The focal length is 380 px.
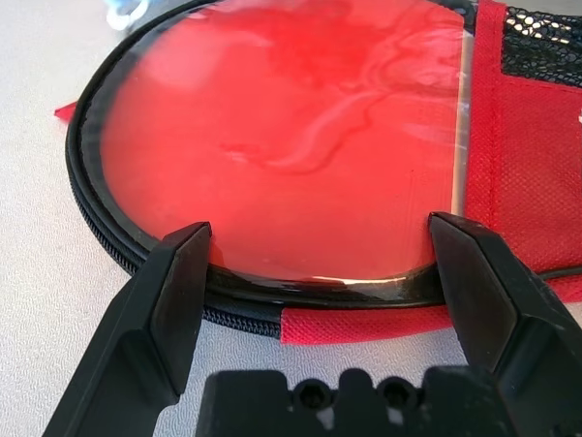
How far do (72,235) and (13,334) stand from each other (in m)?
0.04

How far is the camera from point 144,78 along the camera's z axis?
6.53 inches

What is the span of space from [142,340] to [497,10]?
0.19m

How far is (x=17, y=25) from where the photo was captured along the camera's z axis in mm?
213

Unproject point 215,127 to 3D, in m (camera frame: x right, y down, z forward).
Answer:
(-0.030, -0.036, 0.149)

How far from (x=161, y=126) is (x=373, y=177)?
0.09 metres

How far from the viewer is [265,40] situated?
172mm

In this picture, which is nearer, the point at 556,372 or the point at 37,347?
the point at 556,372

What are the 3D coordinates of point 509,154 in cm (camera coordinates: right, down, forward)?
(7.6, -2.2, 13.1)

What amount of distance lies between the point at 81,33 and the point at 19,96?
5.1 centimetres

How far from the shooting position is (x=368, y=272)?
0.11 meters

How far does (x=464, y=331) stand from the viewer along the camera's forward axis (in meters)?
0.09

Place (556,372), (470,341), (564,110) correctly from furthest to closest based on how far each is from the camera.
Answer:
(564,110) → (470,341) → (556,372)

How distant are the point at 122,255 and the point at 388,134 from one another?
4.00 inches

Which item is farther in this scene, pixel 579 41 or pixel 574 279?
pixel 579 41

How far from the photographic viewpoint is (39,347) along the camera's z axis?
125 mm

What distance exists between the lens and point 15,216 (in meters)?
0.15

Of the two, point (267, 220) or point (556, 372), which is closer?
point (556, 372)

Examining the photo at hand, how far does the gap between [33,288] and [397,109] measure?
0.489 ft

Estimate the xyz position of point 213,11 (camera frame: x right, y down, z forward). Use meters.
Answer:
(-0.037, -0.099, 0.181)

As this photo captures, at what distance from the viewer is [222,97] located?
15.7 cm

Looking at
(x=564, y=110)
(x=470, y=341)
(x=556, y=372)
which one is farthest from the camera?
(x=564, y=110)

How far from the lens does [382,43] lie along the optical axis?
16.7 cm
